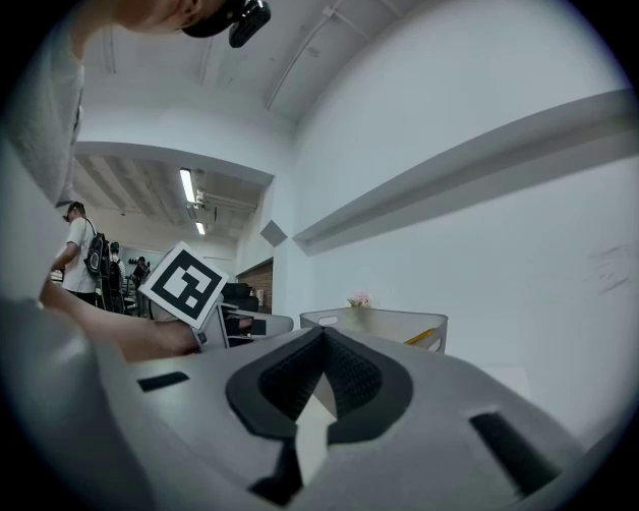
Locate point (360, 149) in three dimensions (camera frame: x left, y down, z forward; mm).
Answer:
(-215, -558, 687)

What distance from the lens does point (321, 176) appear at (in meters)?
0.994

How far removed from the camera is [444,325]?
0.844 ft

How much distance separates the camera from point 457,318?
1.366ft

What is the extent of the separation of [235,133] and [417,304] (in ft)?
6.704

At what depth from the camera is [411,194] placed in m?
0.612

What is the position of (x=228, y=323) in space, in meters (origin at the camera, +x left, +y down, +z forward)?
(0.106, 0.079, 0.156)

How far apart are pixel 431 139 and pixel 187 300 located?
0.739 metres

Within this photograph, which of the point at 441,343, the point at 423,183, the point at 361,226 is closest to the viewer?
the point at 441,343

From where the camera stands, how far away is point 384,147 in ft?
1.854

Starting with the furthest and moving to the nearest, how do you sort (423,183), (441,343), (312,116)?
(312,116) > (423,183) > (441,343)

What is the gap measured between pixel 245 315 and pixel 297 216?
1152 millimetres

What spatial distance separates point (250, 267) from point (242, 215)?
7.219 feet

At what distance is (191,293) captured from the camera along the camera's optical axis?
0.392 ft

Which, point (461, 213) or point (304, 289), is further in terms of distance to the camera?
point (304, 289)

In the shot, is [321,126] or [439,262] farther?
[321,126]

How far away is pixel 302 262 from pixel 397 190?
3.045 feet

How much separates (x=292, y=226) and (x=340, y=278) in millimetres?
641

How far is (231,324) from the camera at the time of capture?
15.8cm

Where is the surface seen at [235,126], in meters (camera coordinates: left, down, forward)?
(0.899, -1.359, 1.206)

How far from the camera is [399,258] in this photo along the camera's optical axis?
649 mm

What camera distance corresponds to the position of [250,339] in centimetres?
17.0

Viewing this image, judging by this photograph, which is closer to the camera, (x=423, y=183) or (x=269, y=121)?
(x=423, y=183)
